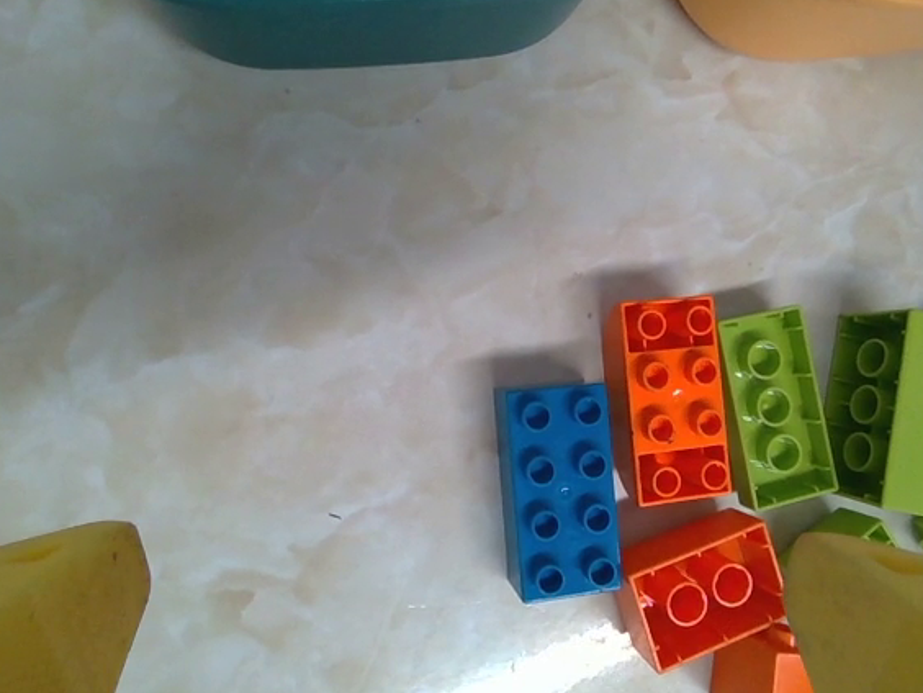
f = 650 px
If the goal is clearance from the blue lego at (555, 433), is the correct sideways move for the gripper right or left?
left
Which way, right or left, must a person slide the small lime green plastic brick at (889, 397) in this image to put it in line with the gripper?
left
